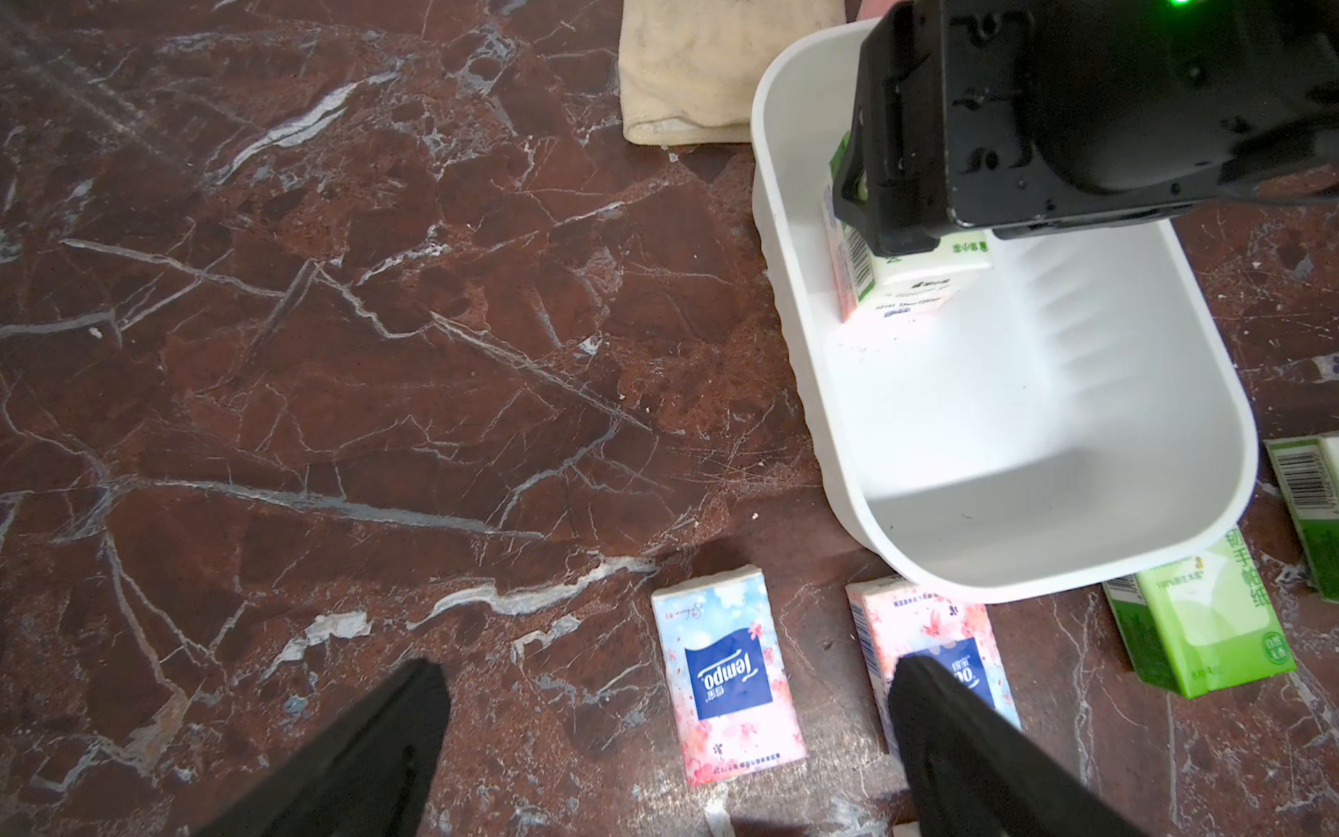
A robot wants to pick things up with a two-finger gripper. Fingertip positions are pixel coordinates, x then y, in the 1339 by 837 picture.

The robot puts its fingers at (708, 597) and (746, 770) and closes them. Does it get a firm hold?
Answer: No

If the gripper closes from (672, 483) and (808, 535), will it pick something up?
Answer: No

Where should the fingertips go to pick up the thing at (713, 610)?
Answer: [[646, 681], [794, 641]]

